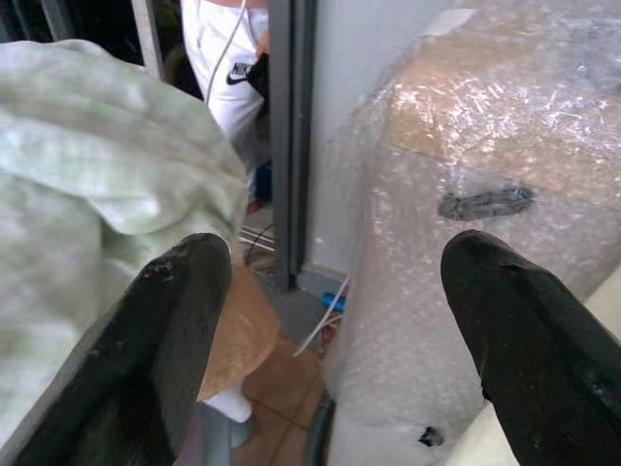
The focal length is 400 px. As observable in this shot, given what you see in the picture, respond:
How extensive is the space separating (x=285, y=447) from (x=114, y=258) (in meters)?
0.783

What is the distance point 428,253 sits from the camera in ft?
0.896

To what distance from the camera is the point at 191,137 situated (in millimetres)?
261

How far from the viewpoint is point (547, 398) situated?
0.062m

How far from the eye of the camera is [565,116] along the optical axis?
0.687 ft

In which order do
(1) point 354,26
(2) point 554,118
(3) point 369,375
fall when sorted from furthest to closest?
1. (1) point 354,26
2. (3) point 369,375
3. (2) point 554,118

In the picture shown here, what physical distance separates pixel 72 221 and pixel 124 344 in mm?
162

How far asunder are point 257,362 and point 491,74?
0.277m

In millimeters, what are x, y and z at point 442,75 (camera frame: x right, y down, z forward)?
(78, -97, 238)

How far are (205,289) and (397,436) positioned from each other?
1.160 ft

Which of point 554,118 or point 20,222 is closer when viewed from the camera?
point 20,222

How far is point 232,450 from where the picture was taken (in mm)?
831

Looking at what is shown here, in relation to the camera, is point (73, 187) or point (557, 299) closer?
point (557, 299)

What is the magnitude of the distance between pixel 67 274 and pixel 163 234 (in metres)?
0.049

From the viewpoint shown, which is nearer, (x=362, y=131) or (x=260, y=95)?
(x=362, y=131)

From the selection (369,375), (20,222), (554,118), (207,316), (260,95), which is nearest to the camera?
(207,316)

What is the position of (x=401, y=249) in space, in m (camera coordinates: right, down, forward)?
(0.063, 0.013, 0.285)

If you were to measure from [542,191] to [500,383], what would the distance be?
0.184 meters

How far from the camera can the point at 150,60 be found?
1049mm

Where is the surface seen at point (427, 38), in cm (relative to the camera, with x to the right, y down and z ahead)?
(7.4, -12.9, 25.5)

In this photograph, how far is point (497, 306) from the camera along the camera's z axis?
76 millimetres

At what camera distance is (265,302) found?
0.373 metres

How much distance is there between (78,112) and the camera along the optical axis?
0.202 meters
